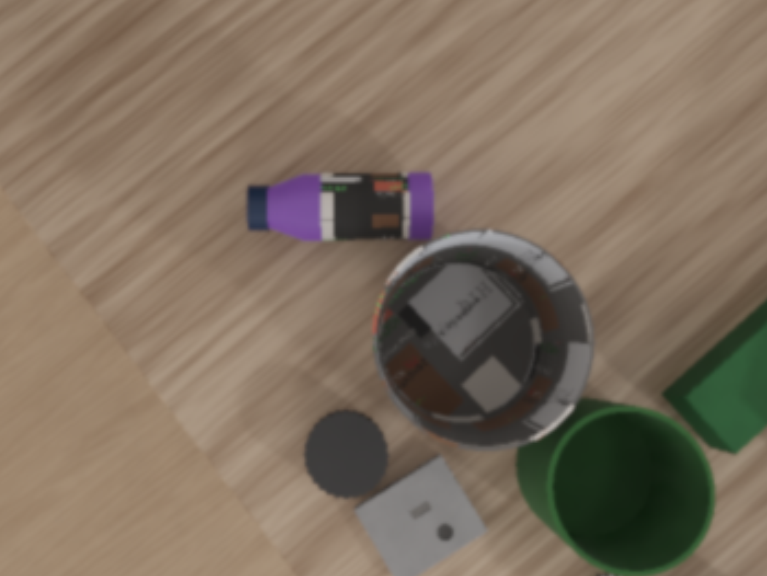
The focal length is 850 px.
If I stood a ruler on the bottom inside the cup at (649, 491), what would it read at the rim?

84 millimetres

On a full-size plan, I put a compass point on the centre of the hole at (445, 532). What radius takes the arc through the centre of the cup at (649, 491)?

99 millimetres

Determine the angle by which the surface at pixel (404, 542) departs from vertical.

90°

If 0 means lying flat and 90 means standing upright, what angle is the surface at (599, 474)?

0°

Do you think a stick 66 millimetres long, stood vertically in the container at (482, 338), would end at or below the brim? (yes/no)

yes

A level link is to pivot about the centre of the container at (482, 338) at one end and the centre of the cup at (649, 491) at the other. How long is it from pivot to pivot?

114 millimetres

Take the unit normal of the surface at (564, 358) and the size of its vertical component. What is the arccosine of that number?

86°

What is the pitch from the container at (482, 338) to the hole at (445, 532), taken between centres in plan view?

120 millimetres

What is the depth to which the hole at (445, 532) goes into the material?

8 millimetres

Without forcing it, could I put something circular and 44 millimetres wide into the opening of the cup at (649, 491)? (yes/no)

yes

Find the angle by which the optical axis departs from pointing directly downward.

5°

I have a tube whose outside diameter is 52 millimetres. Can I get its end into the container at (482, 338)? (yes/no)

yes

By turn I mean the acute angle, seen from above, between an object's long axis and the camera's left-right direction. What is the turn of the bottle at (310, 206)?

1°

